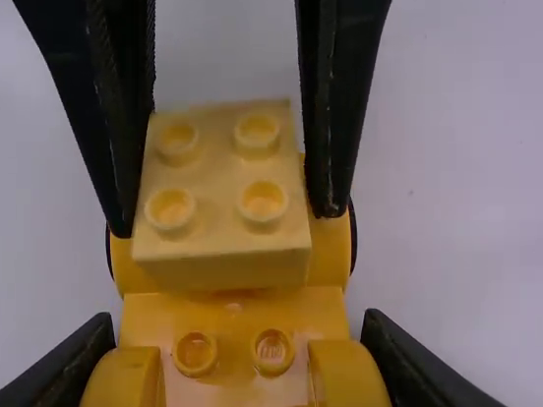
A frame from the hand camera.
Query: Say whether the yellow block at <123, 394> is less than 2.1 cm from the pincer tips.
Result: no
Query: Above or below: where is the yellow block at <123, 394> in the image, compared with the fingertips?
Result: below
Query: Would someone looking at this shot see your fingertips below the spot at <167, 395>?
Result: no
